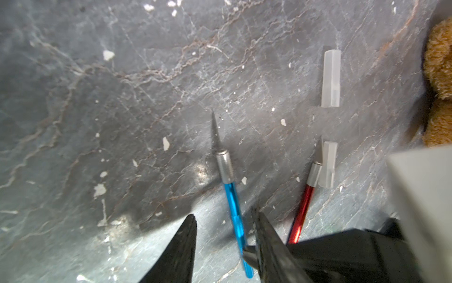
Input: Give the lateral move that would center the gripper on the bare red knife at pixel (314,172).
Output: Right 81 millimeters.
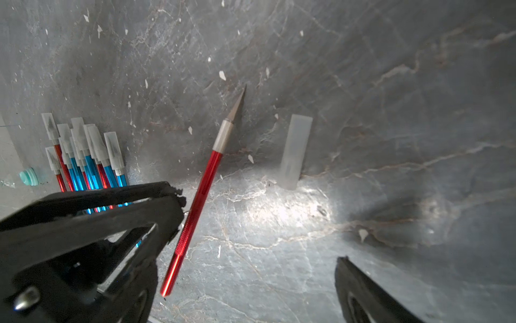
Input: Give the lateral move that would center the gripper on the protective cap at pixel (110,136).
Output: Left 161 millimeters.
